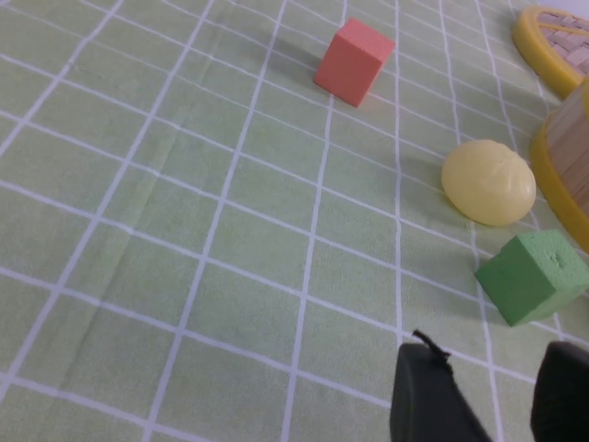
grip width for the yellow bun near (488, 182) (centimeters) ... 6
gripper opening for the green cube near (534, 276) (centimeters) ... 5
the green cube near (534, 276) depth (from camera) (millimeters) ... 284
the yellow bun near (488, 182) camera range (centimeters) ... 33
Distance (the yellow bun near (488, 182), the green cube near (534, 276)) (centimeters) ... 7
